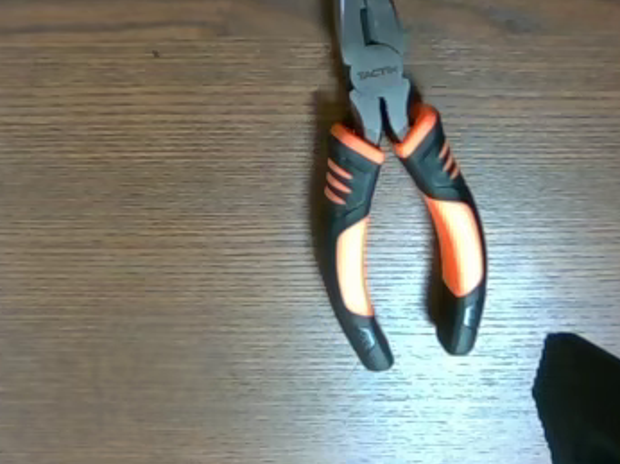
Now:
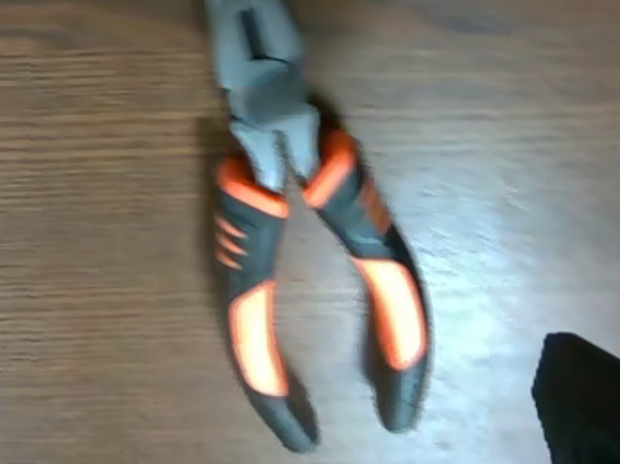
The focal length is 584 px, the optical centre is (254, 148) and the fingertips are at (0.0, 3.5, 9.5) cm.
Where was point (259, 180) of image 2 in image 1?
[365, 135]
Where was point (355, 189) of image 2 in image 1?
[435, 144]
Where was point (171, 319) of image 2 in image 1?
[279, 258]
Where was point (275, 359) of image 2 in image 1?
[365, 286]
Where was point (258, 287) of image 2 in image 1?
[358, 222]
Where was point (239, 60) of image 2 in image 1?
[357, 43]
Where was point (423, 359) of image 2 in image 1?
[481, 286]
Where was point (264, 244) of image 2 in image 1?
[365, 185]
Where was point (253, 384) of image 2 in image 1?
[348, 305]
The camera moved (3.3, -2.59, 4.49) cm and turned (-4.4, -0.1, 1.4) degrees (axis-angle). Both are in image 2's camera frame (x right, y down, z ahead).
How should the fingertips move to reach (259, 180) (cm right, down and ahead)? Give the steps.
Match in image 1: (365, 135)
Lens distortion: small
Without the rotation = (365, 135) rotated by (4.4, 0.1, -1.4) degrees = (366, 87)
Shift in x = 366 - 259 = 107 px
Pixels from centre = 366 - 254 = 112 px
Depth = (focal length * move right - pixels from centre * move ahead) / shift = (584 * 3.3 - 112 * 4.49) / 107 = (1927.2 - 502.88) / 107 = 1424.32 / 107 = 13.3 cm
Right of the camera = (x - centre x) * depth / focal length = (259 - 254) * 13.3 / 584 = 0.1 cm
Down from the camera = (y - centre y) * depth / focal length = (180 - 148) * 13.3 / 584 = 0.7 cm
From the fingertips = (right, down, depth) - fingertips = (0.1, 0.7, 13.3) - (0.0, 3.5, 9.5) = (0.1, -2.8, 3.8) cm
Between the fingers? no
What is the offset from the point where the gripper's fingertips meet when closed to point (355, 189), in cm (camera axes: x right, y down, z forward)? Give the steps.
Match in image 1: (435, 144)
Lens distortion: small
Without the rotation = (435, 144) rotated by (4.4, 0.1, -1.4) degrees = (436, 95)
Shift in y = 95 - 189 = -94 px
Pixels from centre = 95 - 148 = -53 px
Depth = (focal length * move down - pixels from centre * move ahead) / shift = (584 * (-2.59) - (-53) * 4.49) / (-94) = (-1512.56 - (-237.97)) / (-94) = -1274.59 / (-94) = 13.6 cm
Right of the camera = (x - centre x) * depth / focal length = (355 - 254) * 13.6 / 584 = 2.4 cm
Down from the camera = (y - centre y) * depth / focal length = (189 - 148) * 13.6 / 584 = 1.0 cm
From the fingertips = (right, down, depth) - fingertips = (2.4, 1.0, 13.6) - (0.0, 3.5, 9.5) = (2.4, -2.5, 4.1) cm
Between the fingers? no
